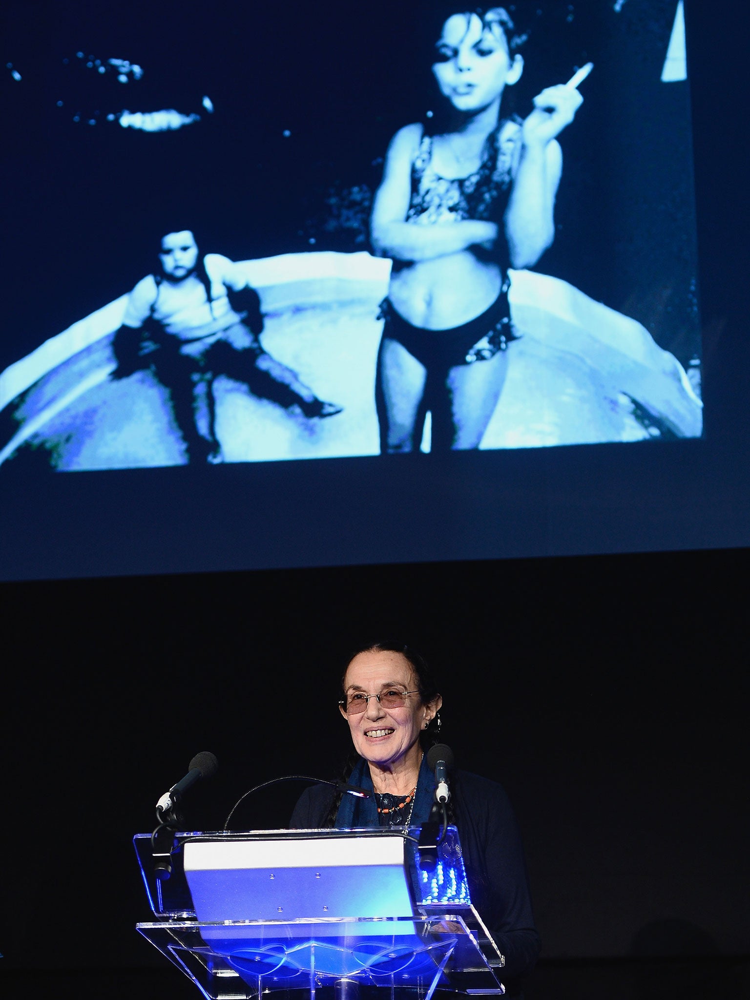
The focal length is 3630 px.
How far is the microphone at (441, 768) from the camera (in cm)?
452.2
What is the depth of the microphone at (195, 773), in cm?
452.0
